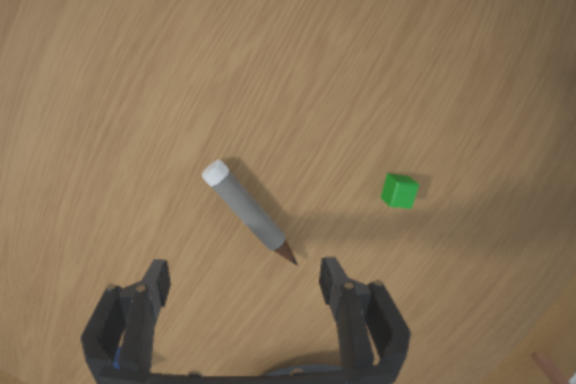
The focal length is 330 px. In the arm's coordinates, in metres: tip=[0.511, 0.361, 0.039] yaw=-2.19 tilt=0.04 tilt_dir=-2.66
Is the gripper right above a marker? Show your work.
Marker: at (246, 209)
Where the gripper would land: (241, 221)
Error right in the picture ~ 0.004 m
Error up in the picture ~ 0.017 m
Picture right, in the arm's axes = (cos(yaw), sin(yaw)) = (cos(-2.19), sin(-2.19)) = (-0.580, -0.814)
Picture up, in the arm's axes = (-sin(yaw), cos(yaw)) = (0.814, -0.580)
Move = error right * picture right + error up * picture up = 0.004 * (-0.580, -0.814) + 0.017 * (0.814, -0.580) = (0.012, -0.013) m
New position = tip + move = (0.511, 0.361) + (0.012, -0.013) = (0.523, 0.348) m
Distance to move = sqrt(0.012**2 + (-0.013)**2) = 0.018 m
Lined up (within 0.02 m)? 0.018 < 0.02, so yes
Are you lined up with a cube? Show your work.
Cube: at (400, 192)
Where the gripper would land: (241, 221)
Error right in the picture ~ 0.106 m
Error up in the picture ~ 0.027 m
Picture right, in the arm's axes = (cos(yaw), sin(yaw)) = (cos(-2.19), sin(-2.19)) = (-0.580, -0.814)
Picture up, in the arm's axes = (-sin(yaw), cos(yaw)) = (0.814, -0.580)
Move = error right * picture right + error up * picture up = 0.106 * (-0.580, -0.814) + 0.027 * (0.814, -0.580) = (-0.040, -0.102) m
New position = tip + move = (0.511, 0.361) + (-0.040, -0.102) = (0.471, 0.259) m
Distance to move = sqrt((-0.040)**2 + (-0.102)**2) = 0.110 m
Lined up (within 0.02 m)? 0.110 >= 0.02, so no
